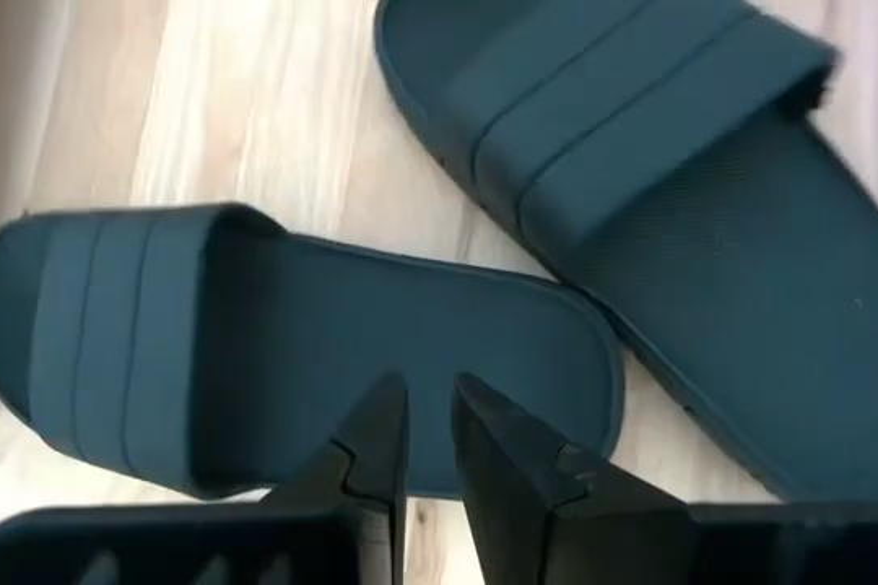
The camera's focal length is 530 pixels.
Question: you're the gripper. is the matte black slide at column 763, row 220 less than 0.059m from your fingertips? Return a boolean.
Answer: False

